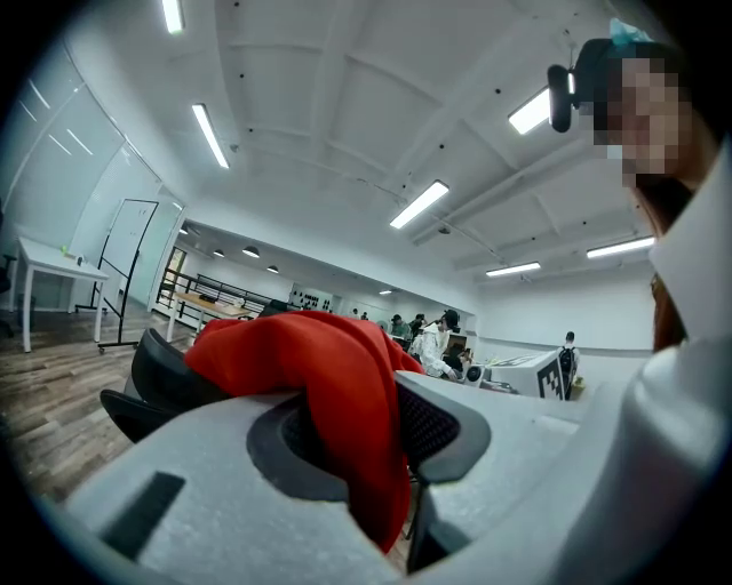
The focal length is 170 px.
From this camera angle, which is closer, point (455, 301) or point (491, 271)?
point (491, 271)

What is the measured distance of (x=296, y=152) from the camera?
267.7 cm

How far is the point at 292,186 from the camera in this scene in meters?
3.563

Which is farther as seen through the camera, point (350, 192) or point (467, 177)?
point (350, 192)

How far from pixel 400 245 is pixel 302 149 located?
314.1 cm

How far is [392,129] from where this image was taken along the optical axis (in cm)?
200.6

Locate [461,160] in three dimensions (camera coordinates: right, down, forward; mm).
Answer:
(1475, -1994, 2101)

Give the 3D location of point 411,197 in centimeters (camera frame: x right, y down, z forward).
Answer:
(91.4, -187.1, 319.9)

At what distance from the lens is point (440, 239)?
4.143 m

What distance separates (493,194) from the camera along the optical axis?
7.389ft

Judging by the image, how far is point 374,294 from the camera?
5.406 meters

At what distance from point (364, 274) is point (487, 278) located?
4106 mm

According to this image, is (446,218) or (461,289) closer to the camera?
(446,218)

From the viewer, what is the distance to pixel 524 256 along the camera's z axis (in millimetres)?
3321

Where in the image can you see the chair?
(154, 366)

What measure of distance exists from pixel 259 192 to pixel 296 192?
2.920 feet

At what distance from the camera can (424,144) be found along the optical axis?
2.038 m

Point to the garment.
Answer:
[333,366]

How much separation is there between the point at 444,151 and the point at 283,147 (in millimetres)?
2894
